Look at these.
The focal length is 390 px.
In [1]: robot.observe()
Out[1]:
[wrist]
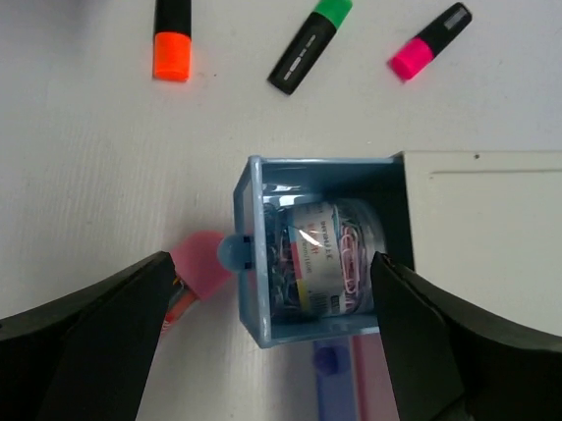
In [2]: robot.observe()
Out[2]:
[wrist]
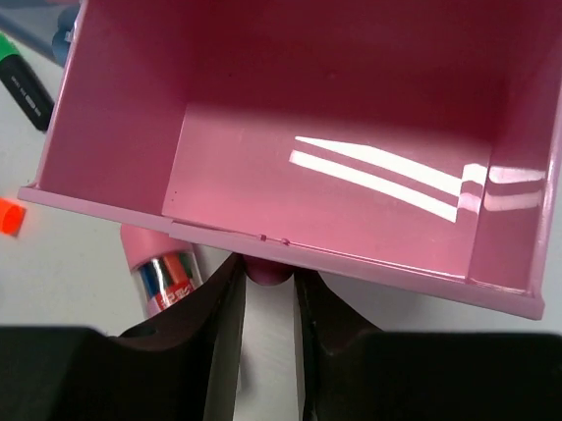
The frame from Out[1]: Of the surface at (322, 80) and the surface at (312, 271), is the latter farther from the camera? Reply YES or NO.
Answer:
NO
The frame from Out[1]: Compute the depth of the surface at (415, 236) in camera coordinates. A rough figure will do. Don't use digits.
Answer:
sixteen centimetres
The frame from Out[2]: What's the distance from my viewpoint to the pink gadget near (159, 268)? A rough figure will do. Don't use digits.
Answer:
twenty-four centimetres
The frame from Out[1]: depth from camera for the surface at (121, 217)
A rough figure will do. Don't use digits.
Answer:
twenty-eight centimetres
